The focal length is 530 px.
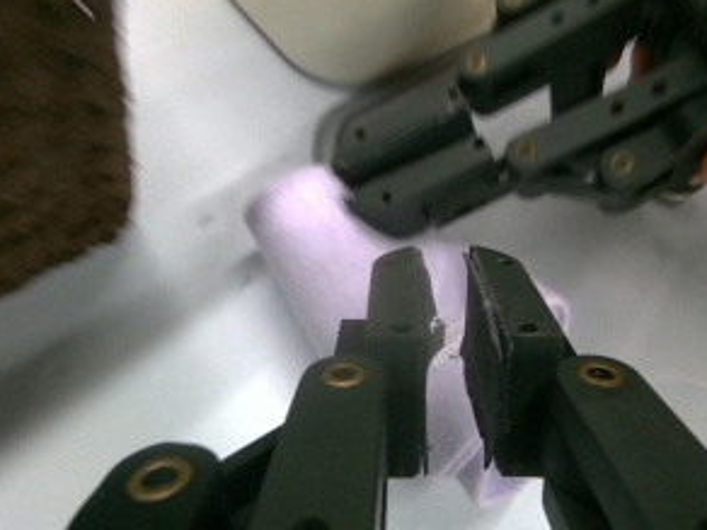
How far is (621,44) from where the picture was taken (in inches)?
5.40

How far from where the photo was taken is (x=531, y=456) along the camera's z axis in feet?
0.234

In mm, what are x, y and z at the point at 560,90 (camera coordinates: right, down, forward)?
(60, -51, 147)

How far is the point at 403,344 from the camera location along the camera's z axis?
0.222 ft

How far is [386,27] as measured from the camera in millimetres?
173

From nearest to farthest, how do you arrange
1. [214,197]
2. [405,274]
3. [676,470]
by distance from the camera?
[676,470]
[405,274]
[214,197]

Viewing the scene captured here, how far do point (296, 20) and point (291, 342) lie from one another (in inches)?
4.25

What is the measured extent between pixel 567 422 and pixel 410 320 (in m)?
0.023

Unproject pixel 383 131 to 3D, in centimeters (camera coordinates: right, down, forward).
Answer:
(0.8, -3.5, 13.8)

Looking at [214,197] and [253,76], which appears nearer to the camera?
[214,197]

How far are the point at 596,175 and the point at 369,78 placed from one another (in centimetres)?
10.2

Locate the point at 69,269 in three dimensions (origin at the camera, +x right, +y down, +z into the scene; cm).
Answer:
(-7.2, 0.1, 13.9)

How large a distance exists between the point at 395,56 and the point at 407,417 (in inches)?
6.28

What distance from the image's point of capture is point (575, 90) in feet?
0.492

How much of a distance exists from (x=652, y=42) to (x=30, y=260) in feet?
0.537

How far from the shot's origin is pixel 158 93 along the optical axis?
0.170 m

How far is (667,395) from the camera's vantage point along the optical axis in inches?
7.25

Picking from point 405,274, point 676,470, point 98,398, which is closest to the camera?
point 676,470

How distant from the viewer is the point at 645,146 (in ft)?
0.388

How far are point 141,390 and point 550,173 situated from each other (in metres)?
0.116

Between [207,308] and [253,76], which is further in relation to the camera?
[253,76]

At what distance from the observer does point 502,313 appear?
7.2 centimetres

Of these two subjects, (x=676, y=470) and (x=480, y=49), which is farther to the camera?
(x=480, y=49)
